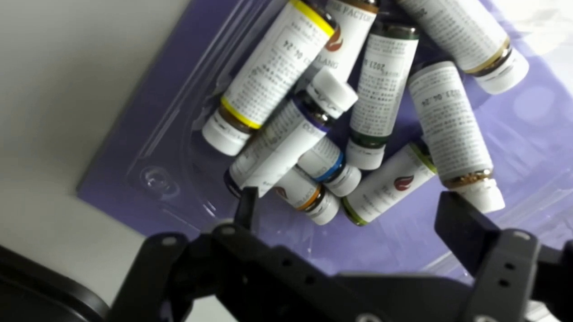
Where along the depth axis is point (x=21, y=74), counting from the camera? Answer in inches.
7.9 in
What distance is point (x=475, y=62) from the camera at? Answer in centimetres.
16.1 cm
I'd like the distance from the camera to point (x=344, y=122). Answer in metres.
0.199 m
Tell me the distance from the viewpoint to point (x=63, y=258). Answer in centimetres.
27.2 cm
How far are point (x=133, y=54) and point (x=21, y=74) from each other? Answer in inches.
2.8 in
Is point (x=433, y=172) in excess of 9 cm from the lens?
Yes
